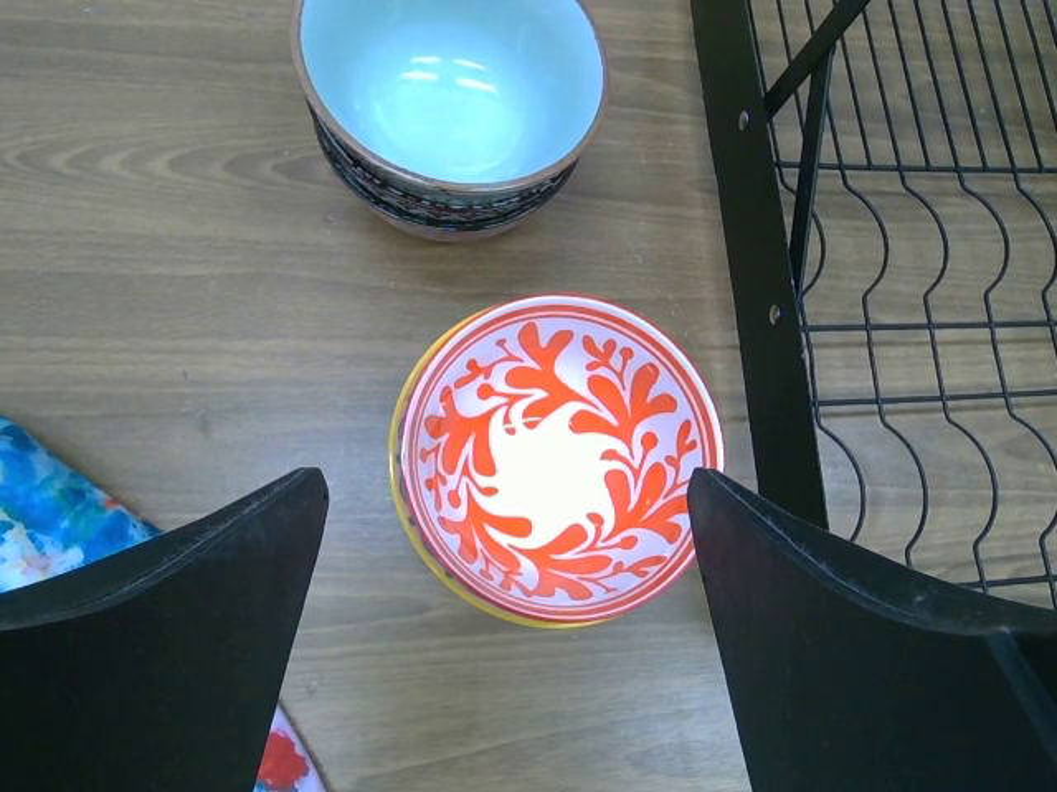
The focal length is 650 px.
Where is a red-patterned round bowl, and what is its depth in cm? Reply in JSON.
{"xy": [560, 454], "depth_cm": 27.0}
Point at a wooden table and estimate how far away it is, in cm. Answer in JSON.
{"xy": [167, 248], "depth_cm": 30.3}
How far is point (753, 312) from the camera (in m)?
0.30
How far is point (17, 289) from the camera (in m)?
0.29
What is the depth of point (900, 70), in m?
0.39
